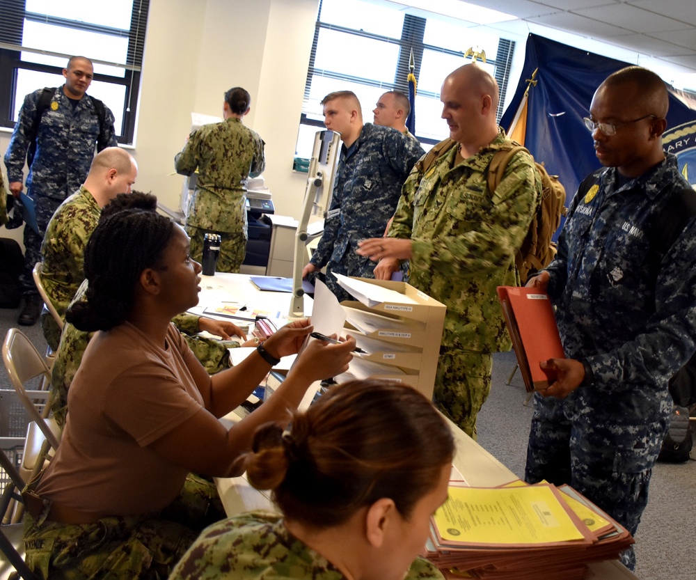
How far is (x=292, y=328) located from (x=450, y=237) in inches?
22.6

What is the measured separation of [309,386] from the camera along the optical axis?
4.71 feet

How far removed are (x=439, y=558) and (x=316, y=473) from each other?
17.8 inches

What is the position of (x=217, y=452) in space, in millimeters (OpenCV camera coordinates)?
(-265, 330, 1289)

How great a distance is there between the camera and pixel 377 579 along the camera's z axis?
0.80m

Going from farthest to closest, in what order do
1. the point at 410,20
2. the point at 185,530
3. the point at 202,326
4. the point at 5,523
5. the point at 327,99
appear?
the point at 410,20 > the point at 327,99 > the point at 202,326 > the point at 5,523 > the point at 185,530

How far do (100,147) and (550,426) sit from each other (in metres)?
4.20

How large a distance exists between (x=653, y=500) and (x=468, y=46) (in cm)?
536

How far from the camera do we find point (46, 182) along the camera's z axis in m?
4.67

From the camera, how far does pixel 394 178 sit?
3.32 meters

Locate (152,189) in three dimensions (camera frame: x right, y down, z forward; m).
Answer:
(-1.75, -0.90, 5.67)

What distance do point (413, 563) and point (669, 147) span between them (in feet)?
12.9

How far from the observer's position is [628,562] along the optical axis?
61.8 inches

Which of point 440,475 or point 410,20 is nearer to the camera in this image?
point 440,475

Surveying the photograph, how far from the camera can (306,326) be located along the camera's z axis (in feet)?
5.67

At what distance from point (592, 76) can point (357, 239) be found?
2.52 meters

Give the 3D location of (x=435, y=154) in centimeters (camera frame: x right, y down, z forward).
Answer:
(31, -49, 229)

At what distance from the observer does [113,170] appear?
2.58 meters

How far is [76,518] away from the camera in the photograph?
4.28 feet

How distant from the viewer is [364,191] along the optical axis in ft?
10.9

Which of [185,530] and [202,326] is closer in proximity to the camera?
[185,530]

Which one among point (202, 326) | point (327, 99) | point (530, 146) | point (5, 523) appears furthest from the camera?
point (530, 146)
